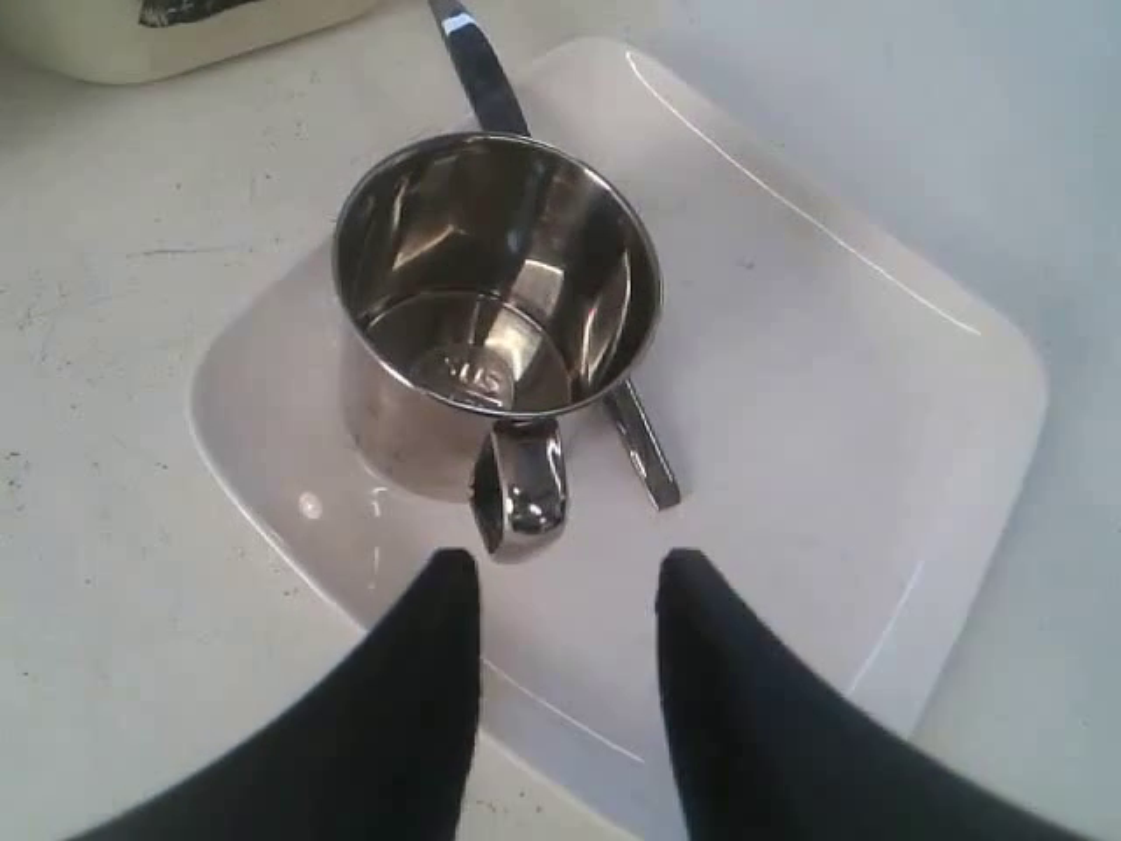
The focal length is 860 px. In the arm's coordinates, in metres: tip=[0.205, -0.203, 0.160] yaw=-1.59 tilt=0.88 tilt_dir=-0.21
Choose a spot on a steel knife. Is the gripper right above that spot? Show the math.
Steel knife: at (482, 81)
Going straight down, the gripper lands at: (449, 730)
Gap right in the image ≈ -0.004 m
Gap up in the image ≈ 0.227 m
Image right, in the arm's axes = (cos(yaw), sin(yaw)) = (cos(-1.59), sin(-1.59)) = (-0.019, -1.000)
Image up, in the arm's axes = (-sin(yaw), cos(yaw)) = (1.000, -0.019)
Move = gap right × image right + gap up × image up = -0.004 × (-0.019, -1.000) + 0.227 × (1.000, -0.019) = (0.227, 0.000) m
Target = tip + move = (0.205, -0.203) + (0.227, 0.000) = (0.432, -0.203) m
Distance to move = √(0.227² + 0.000²) = 0.227 m
Lined up (within 0.02 m)? 0.227 ≥ 0.02, so no
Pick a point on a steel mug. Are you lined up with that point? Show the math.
Steel mug: at (489, 318)
Going straight down, the gripper lands at: (449, 730)
Gap right in the image ≈ 0.003 m
Gap up in the image ≈ 0.126 m
Image right, in the arm's axes = (cos(yaw), sin(yaw)) = (cos(-1.59), sin(-1.59)) = (-0.019, -1.000)
Image up, in the arm's axes = (-sin(yaw), cos(yaw)) = (1.000, -0.019)
Move = gap right × image right + gap up × image up = 0.003 × (-0.019, -1.000) + 0.126 × (1.000, -0.019) = (0.126, -0.005) m
Target = tip + move = (0.205, -0.203) + (0.126, -0.005) = (0.331, -0.208) m
Distance to move = √(0.126² + (-0.005)²) = 0.126 m
Lined up (within 0.02 m)? 0.126 ≥ 0.02, so no
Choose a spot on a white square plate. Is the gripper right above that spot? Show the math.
White square plate: at (822, 437)
Going straight down, the gripper lands at: (449, 730)
Gap right in the image ≈ 0.125 m
Gap up in the image ≈ 0.100 m
Image right, in the arm's axes = (cos(yaw), sin(yaw)) = (cos(-1.59), sin(-1.59)) = (-0.019, -1.000)
Image up, in the arm's axes = (-sin(yaw), cos(yaw)) = (1.000, -0.019)
Move = gap right × image right + gap up × image up = 0.125 × (-0.019, -1.000) + 0.100 × (1.000, -0.019) = (0.098, -0.127) m
Target = tip + move = (0.205, -0.203) + (0.098, -0.127) = (0.303, -0.330) m
Distance to move = √(0.098² + (-0.127)²) = 0.160 m
Lined up (within 0.02 m)? 0.160 ≥ 0.02, so no
